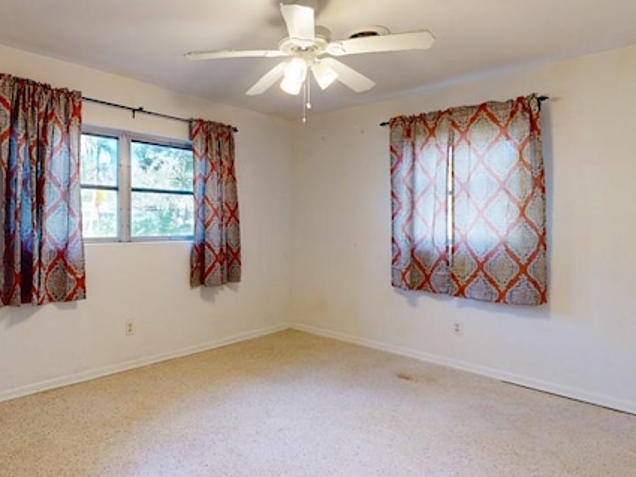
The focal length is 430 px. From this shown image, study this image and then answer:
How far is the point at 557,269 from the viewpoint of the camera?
3276 millimetres

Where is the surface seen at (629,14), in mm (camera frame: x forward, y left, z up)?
(2503, -1670, 1227)

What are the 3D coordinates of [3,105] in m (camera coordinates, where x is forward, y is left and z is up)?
(2.47, 1.98, 0.84)

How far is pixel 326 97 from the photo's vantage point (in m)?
3.93

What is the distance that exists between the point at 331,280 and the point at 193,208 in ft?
5.26

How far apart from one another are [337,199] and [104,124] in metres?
2.30

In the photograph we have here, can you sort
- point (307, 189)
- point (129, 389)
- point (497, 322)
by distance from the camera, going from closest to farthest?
point (129, 389)
point (497, 322)
point (307, 189)

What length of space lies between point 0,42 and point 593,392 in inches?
177

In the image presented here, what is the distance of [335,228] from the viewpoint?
446 centimetres

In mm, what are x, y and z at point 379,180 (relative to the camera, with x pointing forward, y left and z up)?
(4128, -552, 556)

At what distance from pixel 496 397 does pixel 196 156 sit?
2919mm

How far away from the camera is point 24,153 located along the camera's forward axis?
2.55 metres

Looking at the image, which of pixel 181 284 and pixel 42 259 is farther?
pixel 181 284

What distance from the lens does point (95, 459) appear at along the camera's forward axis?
2.07 m

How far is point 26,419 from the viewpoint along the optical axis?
7.97 ft

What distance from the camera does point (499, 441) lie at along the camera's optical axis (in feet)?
8.27

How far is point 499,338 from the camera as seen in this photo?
3.54m

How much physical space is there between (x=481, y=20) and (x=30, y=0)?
2439 millimetres

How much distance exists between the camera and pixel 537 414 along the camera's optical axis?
292cm

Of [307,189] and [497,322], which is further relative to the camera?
[307,189]

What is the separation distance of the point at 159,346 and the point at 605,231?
11.1ft

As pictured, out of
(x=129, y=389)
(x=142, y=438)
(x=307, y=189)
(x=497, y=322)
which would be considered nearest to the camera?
(x=142, y=438)

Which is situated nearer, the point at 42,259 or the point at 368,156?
the point at 42,259
